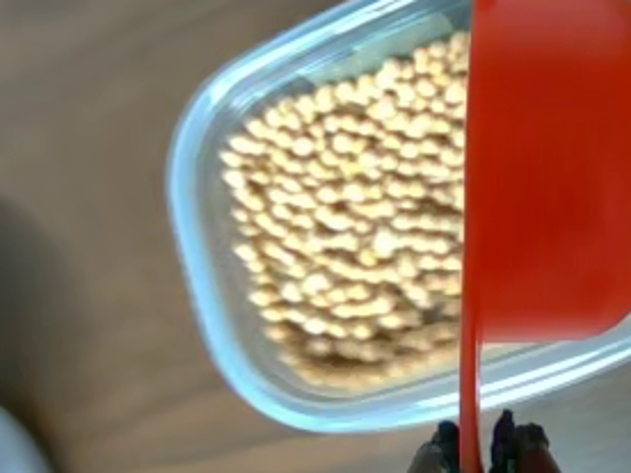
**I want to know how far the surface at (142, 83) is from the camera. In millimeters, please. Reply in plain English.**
The surface at (142, 83) lies at roughly 335 mm from the camera.

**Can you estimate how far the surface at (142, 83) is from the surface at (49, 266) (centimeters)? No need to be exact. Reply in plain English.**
The distance separating the surface at (49, 266) and the surface at (142, 83) is roughly 9 cm.

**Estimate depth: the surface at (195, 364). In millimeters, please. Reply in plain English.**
Looking through the camera, the surface at (195, 364) is about 318 mm away.

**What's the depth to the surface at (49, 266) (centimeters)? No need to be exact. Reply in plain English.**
Relative to the camera, the surface at (49, 266) sits at a depth of 35 cm.

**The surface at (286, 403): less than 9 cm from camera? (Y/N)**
N

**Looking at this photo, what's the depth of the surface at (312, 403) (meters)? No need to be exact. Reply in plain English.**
The surface at (312, 403) has a depth from the camera of 0.22 m.

